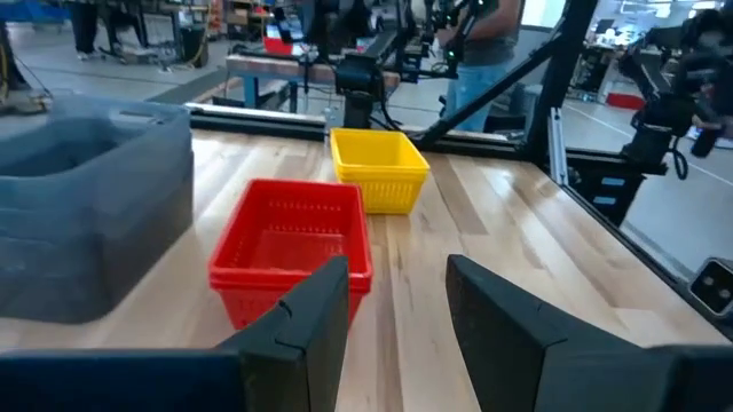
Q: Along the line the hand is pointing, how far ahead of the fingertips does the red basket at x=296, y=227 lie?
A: ~27.1cm
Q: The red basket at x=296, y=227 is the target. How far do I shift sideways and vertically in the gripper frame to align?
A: left: 9.0cm; down: 9.9cm
